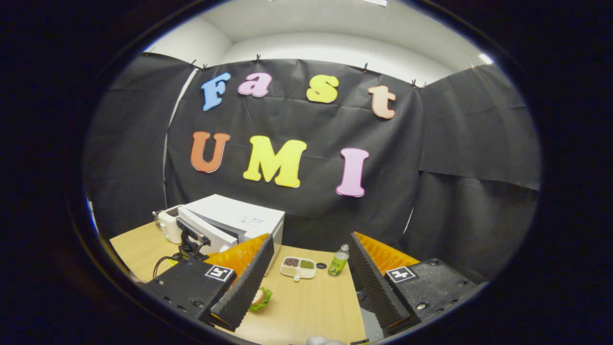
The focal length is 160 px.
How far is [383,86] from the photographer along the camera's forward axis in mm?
786

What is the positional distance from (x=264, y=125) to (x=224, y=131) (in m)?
0.285

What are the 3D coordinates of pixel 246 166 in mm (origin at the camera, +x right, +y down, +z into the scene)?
(-388, -65, 884)

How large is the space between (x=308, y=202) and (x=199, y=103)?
117.0cm

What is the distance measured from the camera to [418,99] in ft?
2.498

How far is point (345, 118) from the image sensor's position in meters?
0.823

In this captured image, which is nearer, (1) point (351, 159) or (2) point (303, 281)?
(2) point (303, 281)

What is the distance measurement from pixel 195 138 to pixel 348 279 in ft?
4.471

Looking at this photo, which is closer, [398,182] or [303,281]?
[303,281]

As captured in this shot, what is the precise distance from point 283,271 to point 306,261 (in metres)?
0.135

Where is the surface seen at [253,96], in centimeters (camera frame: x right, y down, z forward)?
(-37.5, -60.1, 84.1)

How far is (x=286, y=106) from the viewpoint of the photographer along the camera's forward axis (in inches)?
33.33

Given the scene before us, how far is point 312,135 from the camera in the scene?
2.820 ft

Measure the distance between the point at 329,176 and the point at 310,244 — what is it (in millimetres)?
505

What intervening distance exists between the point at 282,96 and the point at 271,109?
0.412ft

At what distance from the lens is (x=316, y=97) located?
2.716 ft

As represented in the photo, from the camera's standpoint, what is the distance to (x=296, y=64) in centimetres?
80.1

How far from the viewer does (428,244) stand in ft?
1.856

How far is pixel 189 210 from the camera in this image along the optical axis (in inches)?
19.20

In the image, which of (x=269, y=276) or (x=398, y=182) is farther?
(x=398, y=182)

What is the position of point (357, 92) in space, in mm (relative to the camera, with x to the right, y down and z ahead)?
(307, -611, 811)
